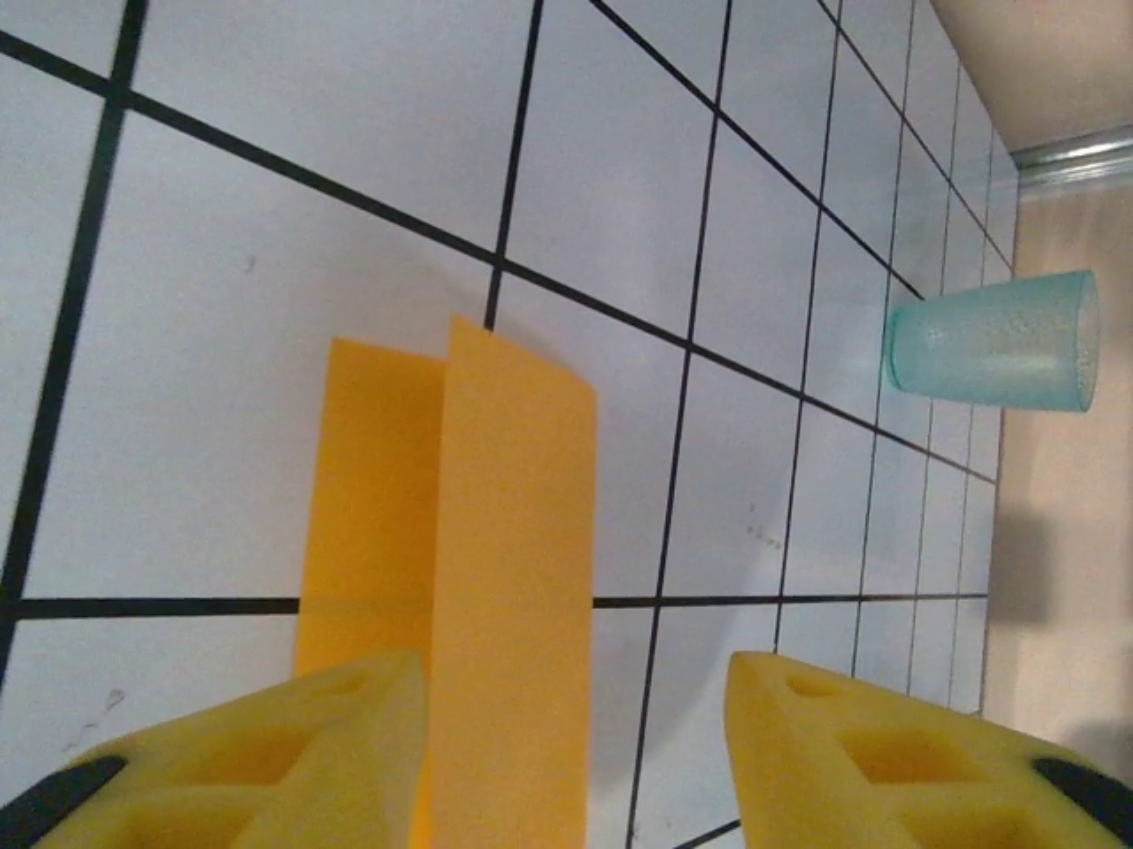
Estimate the teal cup at (x=1013, y=344)'s real width, not how big it looks in the image.
66 mm

Give me the range from the camera to the teal cup at (x=1013, y=344).
367 mm

